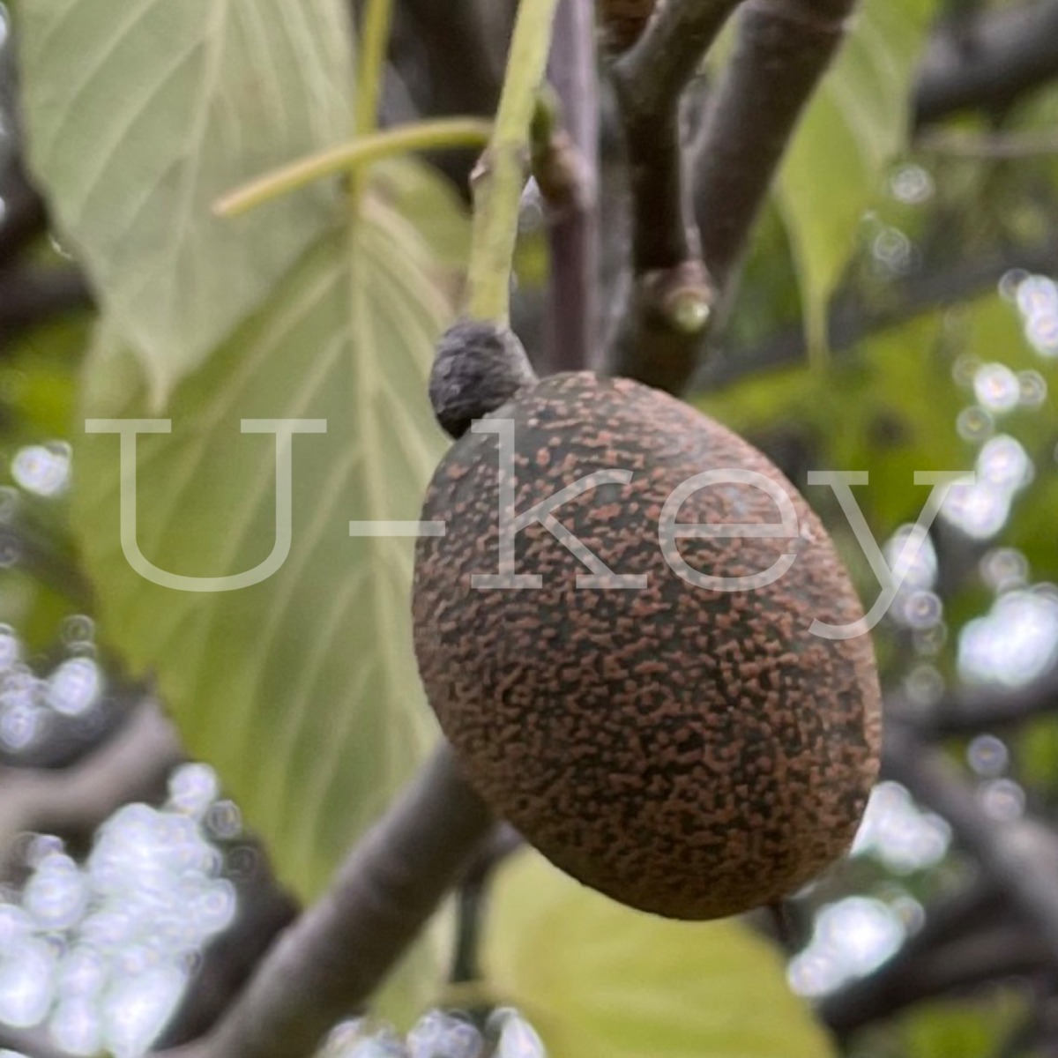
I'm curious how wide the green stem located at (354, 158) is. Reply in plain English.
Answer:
About 0.2 cm.
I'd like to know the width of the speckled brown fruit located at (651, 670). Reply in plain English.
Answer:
Best guess: 2.4 cm.
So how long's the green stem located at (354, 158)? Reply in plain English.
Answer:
Maybe 2.1 cm.
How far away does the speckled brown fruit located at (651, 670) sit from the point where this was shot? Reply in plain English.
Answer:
Looks like 13.3 cm.
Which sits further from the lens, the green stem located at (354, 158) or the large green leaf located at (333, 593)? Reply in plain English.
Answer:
Farther: the large green leaf
